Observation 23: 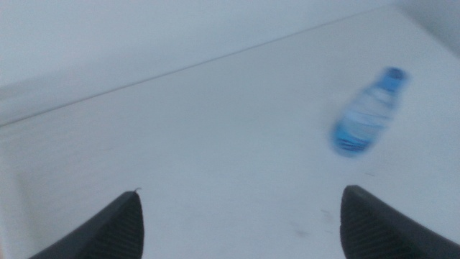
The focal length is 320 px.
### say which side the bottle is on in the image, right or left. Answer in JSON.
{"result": "right"}

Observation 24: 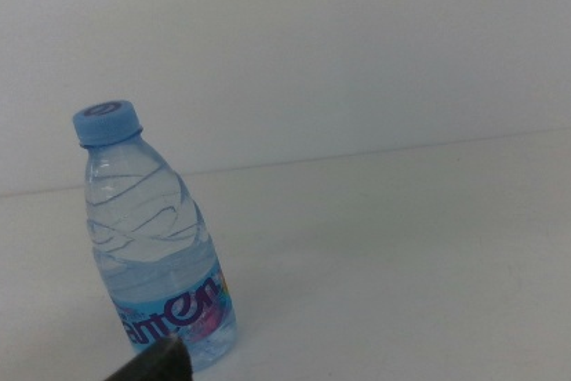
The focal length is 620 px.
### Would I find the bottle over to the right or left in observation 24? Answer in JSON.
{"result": "left"}

